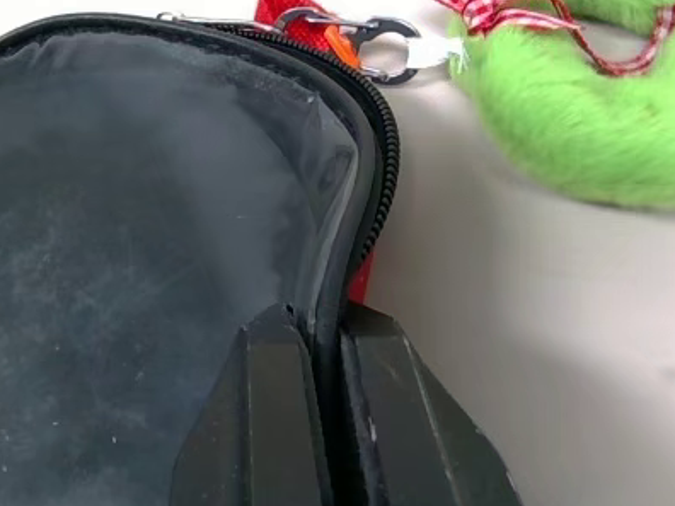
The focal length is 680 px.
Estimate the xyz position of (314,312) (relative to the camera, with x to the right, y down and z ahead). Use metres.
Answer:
(-0.003, 0.008, 0.085)

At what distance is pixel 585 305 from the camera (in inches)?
4.98

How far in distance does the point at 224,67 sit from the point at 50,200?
4.4cm

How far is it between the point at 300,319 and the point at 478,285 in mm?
55

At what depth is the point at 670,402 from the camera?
11.5 centimetres

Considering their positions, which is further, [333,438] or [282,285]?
[282,285]

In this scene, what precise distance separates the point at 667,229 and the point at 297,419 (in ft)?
0.303

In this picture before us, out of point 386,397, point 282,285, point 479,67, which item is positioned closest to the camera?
point 386,397

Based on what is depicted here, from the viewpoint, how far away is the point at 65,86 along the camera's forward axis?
0.487 ft

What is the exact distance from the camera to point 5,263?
12.4cm

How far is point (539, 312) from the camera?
0.417 ft

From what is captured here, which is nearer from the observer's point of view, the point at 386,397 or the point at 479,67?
the point at 386,397

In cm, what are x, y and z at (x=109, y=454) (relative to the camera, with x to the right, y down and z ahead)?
(-3.5, 3.1, 9.8)

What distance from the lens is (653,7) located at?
15.4cm

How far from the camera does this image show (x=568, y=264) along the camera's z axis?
13.1cm

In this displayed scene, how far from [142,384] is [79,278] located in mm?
27

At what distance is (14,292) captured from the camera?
0.394ft

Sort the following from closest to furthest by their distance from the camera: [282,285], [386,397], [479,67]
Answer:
[386,397] → [282,285] → [479,67]

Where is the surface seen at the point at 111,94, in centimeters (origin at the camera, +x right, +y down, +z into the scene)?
(-4.9, -3.5, 14.1)

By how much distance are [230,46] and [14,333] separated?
0.071 m

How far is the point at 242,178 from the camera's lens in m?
0.119

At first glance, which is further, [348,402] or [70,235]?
[70,235]

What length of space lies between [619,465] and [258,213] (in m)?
0.070
